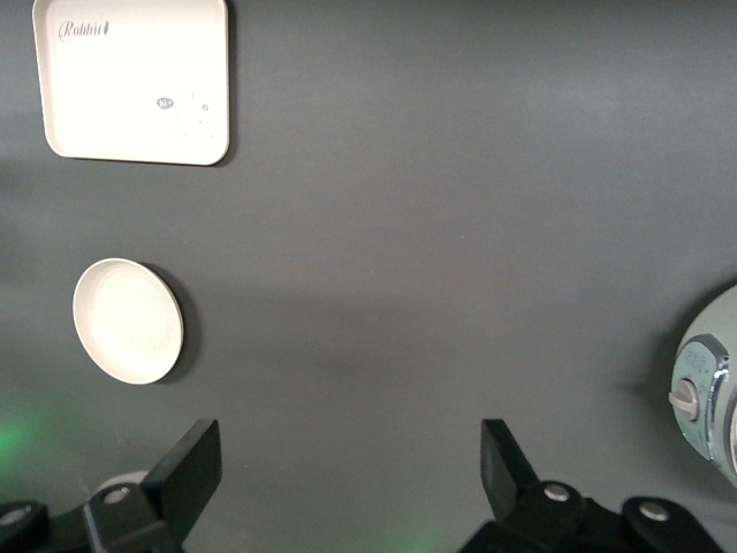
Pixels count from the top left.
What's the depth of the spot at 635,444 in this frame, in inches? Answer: Roughly 21.4 inches from the viewpoint.
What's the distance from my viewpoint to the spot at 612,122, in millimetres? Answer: 481 millimetres from the camera.
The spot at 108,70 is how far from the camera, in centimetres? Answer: It's 62.0 centimetres away.
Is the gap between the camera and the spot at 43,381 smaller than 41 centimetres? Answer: no
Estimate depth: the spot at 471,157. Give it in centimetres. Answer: That's 52.5 centimetres.
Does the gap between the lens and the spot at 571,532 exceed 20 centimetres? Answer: no
